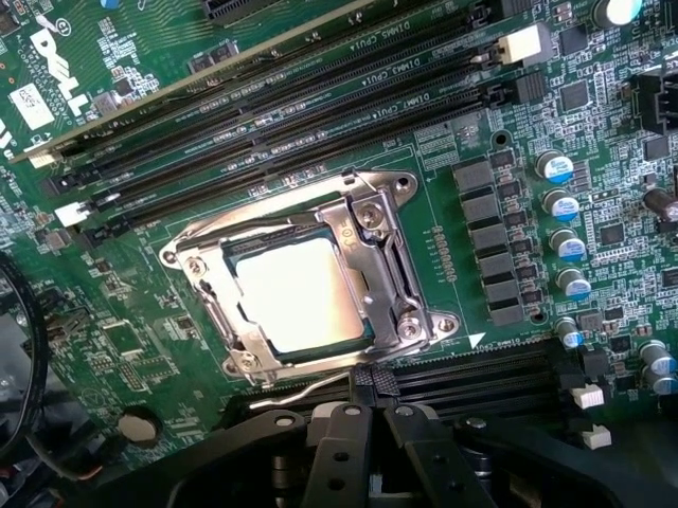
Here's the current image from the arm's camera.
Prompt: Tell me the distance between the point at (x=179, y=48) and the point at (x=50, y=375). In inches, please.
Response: 7.8 in.

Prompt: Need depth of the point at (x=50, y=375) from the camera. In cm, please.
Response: 22.9 cm.

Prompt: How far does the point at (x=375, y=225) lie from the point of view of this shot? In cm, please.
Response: 14.0 cm.

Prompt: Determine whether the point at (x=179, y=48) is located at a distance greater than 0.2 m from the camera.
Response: No.

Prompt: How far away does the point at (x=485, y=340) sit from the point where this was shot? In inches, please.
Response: 6.3 in.

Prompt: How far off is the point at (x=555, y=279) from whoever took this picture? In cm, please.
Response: 14.4 cm.

